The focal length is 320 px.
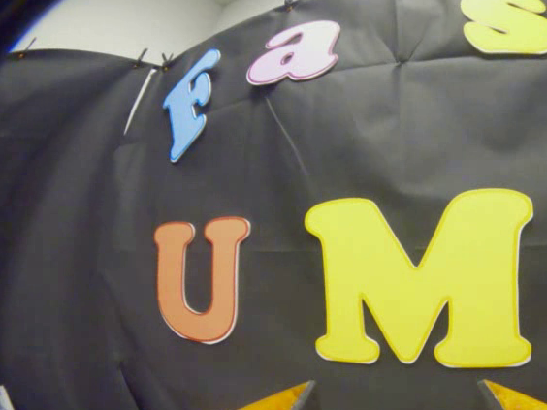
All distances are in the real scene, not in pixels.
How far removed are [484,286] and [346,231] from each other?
229 millimetres

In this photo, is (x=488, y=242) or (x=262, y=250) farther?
(x=262, y=250)

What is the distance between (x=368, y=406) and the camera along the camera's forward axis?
40.1 cm

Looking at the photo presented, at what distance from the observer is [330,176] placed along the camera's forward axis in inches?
20.29

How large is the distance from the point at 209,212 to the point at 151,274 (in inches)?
10.29

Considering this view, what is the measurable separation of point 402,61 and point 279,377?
2.311 feet

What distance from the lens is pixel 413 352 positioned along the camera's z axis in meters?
0.377

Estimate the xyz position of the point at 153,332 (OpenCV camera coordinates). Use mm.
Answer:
(-356, 343, 724)

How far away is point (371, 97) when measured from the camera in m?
0.509

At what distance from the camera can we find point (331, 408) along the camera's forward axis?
43.6cm

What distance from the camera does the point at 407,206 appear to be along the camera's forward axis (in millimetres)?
424

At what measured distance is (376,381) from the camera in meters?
0.403

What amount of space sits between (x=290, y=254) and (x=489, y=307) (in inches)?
13.29

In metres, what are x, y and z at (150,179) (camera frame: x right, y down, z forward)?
(-0.364, -0.093, 0.840)

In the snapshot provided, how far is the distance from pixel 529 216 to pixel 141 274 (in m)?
0.869

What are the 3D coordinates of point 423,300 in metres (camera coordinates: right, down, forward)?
(0.207, 0.155, 0.383)

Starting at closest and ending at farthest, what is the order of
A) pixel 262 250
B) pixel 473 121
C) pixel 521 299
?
pixel 521 299, pixel 473 121, pixel 262 250

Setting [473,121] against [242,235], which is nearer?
[473,121]

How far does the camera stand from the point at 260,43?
29.55 inches

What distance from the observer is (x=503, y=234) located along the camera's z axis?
0.333m

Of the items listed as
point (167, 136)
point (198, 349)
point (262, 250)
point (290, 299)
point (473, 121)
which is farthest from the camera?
point (167, 136)

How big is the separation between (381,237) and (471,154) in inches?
7.86

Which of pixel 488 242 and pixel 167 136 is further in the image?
pixel 167 136
